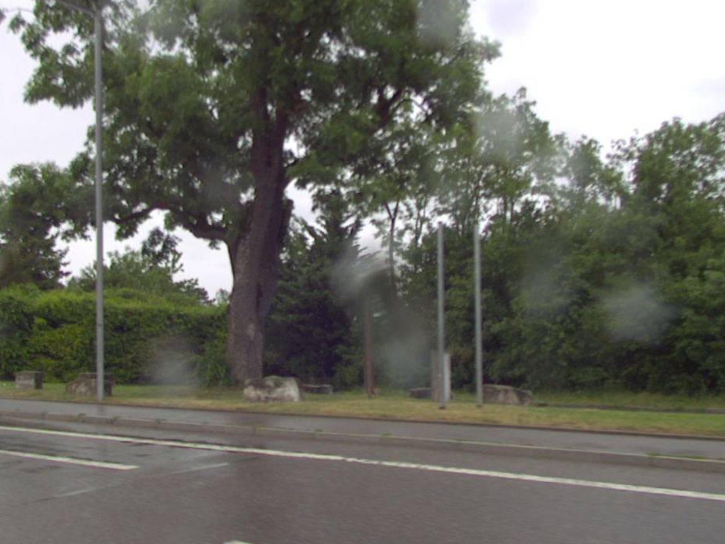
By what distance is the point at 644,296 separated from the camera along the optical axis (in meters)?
25.0

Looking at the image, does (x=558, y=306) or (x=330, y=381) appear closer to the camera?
(x=558, y=306)

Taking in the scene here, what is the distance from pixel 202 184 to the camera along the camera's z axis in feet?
65.0

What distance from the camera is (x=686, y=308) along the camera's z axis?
24.3 metres

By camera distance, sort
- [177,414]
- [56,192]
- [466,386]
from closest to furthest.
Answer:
[177,414], [56,192], [466,386]

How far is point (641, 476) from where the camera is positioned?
27.1 ft

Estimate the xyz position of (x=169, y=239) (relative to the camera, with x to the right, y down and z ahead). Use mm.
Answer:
(-5263, -895, 20898)

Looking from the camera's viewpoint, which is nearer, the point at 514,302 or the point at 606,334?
the point at 606,334

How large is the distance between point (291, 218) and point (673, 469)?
535 inches

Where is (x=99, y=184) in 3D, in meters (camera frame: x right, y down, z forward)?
(-6.42, -2.10, 18.56)

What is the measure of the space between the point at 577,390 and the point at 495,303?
4.91 m

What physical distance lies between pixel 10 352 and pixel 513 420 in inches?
931

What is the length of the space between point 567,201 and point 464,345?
16.3 meters

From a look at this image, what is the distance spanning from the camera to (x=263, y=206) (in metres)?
17.5

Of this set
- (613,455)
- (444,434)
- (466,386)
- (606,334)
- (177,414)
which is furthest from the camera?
(466,386)

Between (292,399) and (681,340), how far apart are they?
1437 centimetres

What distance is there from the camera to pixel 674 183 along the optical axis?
3069 centimetres

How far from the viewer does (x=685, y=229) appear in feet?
96.2

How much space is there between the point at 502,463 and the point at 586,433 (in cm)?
196

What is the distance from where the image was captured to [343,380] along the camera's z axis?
40531 millimetres

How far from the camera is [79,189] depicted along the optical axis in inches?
849

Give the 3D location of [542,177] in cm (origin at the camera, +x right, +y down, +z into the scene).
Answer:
(919, -476, 4308)

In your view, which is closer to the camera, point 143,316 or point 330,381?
point 143,316
